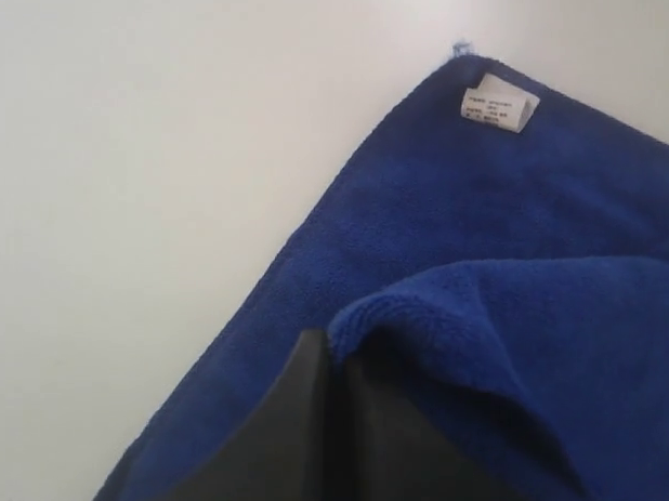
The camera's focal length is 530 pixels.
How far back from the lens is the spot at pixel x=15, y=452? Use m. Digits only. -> 0.257
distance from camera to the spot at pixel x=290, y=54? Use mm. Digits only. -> 269
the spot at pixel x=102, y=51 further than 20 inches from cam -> nope
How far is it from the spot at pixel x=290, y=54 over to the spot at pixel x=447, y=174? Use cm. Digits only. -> 10.6
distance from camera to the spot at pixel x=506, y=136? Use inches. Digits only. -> 8.8
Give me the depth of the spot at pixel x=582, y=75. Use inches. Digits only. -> 8.6
